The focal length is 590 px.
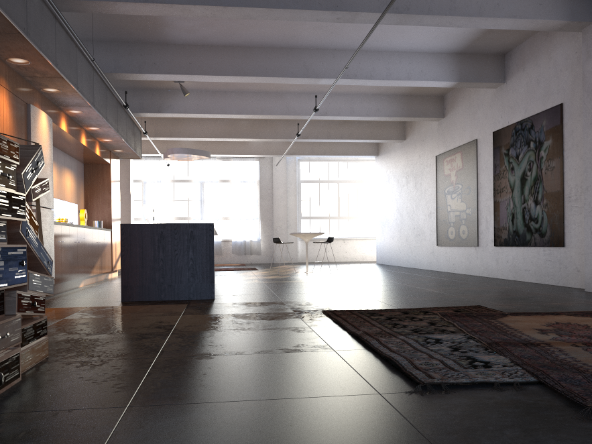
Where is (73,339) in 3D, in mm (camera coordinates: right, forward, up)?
(-1638, 4374, -867)

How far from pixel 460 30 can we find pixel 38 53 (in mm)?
6162

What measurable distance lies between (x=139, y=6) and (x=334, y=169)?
15318 mm

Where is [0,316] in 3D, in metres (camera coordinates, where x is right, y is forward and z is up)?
(-1.55, 3.12, -0.49)

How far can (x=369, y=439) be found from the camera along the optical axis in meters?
2.02

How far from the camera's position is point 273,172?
21.3 meters

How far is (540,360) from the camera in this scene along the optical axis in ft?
10.4

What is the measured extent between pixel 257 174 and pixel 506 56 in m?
12.2

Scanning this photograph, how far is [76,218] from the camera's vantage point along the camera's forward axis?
39.6ft

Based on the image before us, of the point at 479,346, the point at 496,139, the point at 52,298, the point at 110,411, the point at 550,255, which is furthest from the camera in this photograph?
the point at 496,139

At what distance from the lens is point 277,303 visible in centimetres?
680

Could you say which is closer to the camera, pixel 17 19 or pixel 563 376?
pixel 563 376

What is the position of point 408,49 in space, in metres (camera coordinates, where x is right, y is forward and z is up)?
(1.92, 10.20, 2.94)

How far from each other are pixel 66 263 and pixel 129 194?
925 centimetres

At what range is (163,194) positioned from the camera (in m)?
21.0

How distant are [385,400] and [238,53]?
8344mm

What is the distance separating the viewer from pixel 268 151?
18.7 meters

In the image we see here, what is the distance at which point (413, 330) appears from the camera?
14.5 feet

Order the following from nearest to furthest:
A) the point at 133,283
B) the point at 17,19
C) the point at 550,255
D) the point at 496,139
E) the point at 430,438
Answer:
the point at 430,438 → the point at 17,19 → the point at 133,283 → the point at 550,255 → the point at 496,139

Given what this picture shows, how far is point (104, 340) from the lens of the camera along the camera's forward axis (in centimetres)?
432

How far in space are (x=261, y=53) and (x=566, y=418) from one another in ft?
28.6

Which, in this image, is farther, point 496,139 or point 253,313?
point 496,139

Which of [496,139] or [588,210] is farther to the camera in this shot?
[496,139]
